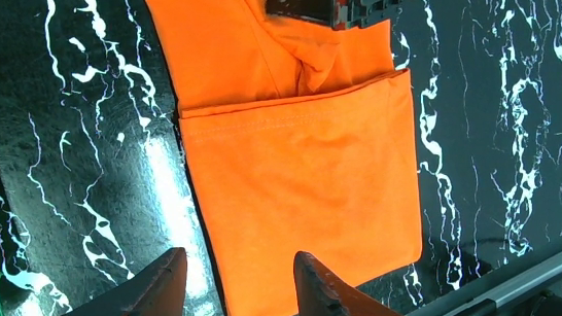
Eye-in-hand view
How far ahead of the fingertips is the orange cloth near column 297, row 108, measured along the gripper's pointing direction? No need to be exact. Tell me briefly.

Roughly 19 cm.

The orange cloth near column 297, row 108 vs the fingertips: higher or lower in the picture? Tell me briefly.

The orange cloth near column 297, row 108 is higher in the picture.

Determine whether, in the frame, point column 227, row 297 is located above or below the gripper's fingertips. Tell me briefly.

Point column 227, row 297 appears below the gripper's fingertips in the frame.

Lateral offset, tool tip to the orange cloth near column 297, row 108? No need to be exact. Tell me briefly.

Estimate: 4 cm to the right.

